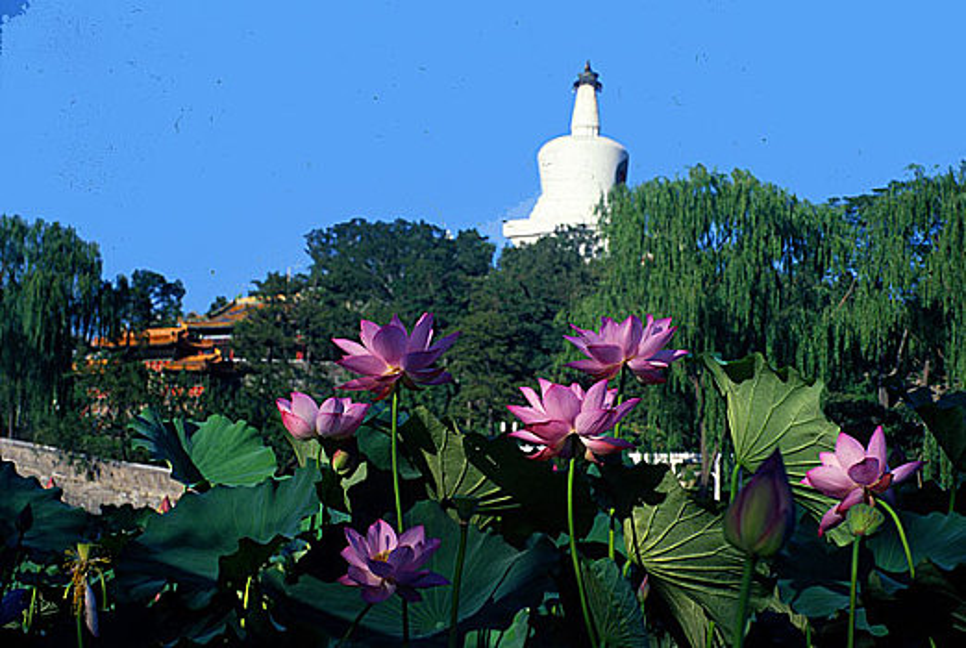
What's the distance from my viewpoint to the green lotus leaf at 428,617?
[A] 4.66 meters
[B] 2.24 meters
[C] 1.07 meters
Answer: [B] 2.24 meters
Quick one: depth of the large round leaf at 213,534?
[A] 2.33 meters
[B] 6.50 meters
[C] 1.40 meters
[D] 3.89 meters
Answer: [A] 2.33 meters
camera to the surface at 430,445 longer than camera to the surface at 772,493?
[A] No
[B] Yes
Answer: [B] Yes
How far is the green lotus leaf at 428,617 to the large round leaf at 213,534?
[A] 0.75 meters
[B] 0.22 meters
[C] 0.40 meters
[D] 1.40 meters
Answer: [C] 0.40 meters
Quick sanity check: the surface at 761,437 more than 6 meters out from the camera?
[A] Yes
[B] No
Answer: [B] No
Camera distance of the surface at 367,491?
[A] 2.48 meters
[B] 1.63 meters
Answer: [A] 2.48 meters
